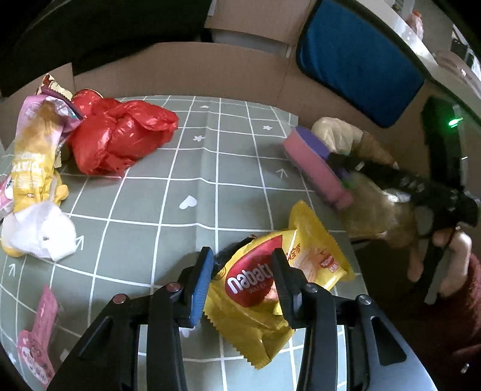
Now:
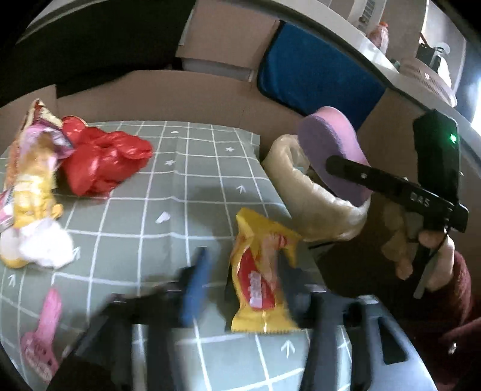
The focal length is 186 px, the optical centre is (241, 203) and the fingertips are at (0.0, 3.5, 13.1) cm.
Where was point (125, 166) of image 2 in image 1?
[144, 140]
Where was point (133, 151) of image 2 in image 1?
[153, 121]
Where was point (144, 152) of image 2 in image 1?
[167, 124]
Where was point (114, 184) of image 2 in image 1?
[131, 161]
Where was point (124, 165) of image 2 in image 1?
[143, 138]
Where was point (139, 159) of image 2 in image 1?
[161, 131]
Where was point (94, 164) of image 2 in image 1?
[105, 137]
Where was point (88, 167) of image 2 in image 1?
[97, 140]
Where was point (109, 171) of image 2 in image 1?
[124, 145]
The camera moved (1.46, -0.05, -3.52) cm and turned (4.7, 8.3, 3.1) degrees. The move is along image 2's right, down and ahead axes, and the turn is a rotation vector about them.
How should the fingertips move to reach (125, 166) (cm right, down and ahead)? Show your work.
Match in image 1: (144, 140)
Lens distortion: too large to triangulate
Depth ≈ 16.9 cm
Right of the camera ≈ -12.5 cm
Down from the camera ≈ -3.9 cm
Offset = (right, down, depth) − fingertips = (-12.5, -3.9, 16.9) − (0.0, 3.5, 13.1) = (-12.5, -7.4, 3.8) cm
Between the fingers? no
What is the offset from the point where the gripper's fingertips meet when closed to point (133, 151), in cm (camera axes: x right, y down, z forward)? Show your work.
Match in image 1: (153, 121)
Lens distortion: too large to triangulate
Depth ≈ 16.5 cm
Right of the camera ≈ -11.3 cm
Down from the camera ≈ -5.4 cm
Offset = (right, down, depth) − fingertips = (-11.3, -5.4, 16.5) − (0.0, 3.5, 13.1) = (-11.3, -8.9, 3.4) cm
Between the fingers? no
